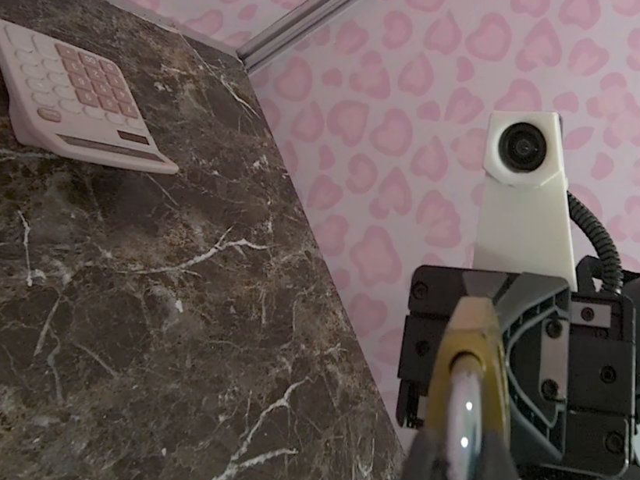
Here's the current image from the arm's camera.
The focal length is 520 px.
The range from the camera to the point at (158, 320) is 517 mm.
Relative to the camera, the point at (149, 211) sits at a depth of 561 mm.
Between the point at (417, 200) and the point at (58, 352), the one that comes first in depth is the point at (58, 352).
